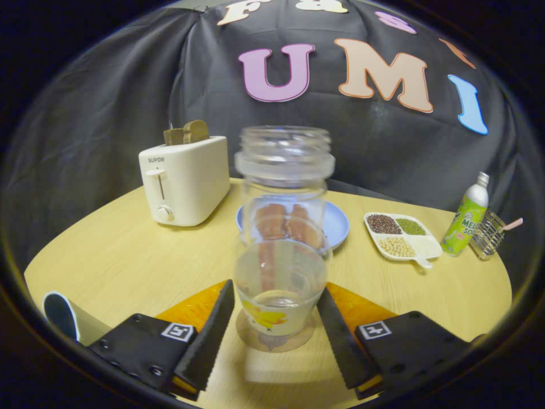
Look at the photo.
What is the distance between the camera and the spot at (232, 196)?
approx. 46.4 centimeters
Kindly provide the distance between the spot at (222, 264) and the spot at (359, 222).
approx. 26.8 centimeters
Estimate, in the real 3D scene, the distance from the spot at (149, 156) to the spot at (232, 196).
approx. 24.0 centimeters
Using depth, how far is the spot at (385, 129) from the spot at (340, 117)?
approx. 15.4 centimeters
Which is nearer in depth, the spot at (340, 117) or the spot at (222, 264)?
the spot at (222, 264)
I want to know how far the spot at (359, 222) is from the camera.
approx. 33.9 centimeters
Is it the spot at (149, 156) or the spot at (134, 284) that's closer to the camera?
the spot at (134, 284)
What's the depth of the spot at (385, 129) in this frame?
approx. 47.4 centimeters
